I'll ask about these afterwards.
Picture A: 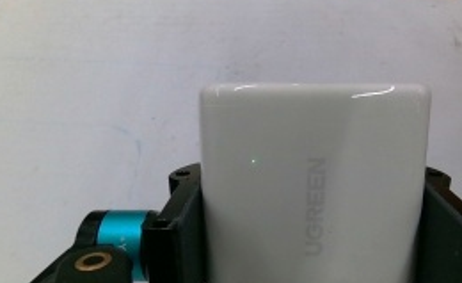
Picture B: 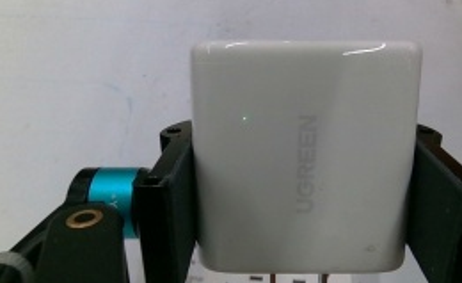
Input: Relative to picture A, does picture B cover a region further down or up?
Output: down
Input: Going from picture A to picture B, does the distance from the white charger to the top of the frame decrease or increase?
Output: decrease
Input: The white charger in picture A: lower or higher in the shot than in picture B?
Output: lower
